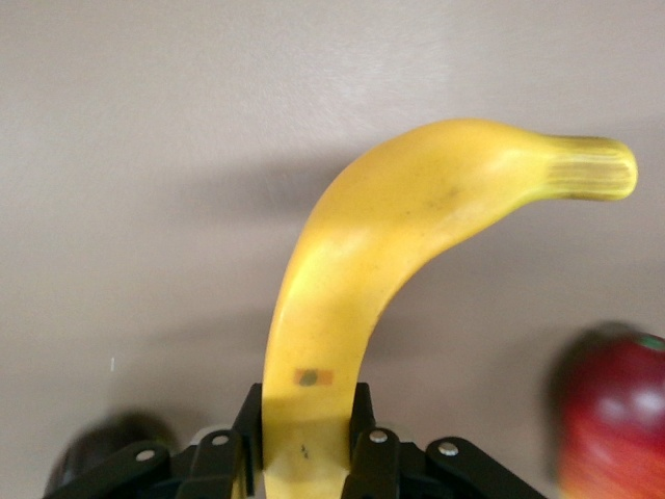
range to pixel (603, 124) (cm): 20
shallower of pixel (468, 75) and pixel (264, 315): pixel (468, 75)
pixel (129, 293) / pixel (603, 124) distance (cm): 28
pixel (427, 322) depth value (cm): 24
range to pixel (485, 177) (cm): 11
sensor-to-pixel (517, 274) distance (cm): 23
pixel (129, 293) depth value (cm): 24
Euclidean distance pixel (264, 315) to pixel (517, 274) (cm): 15
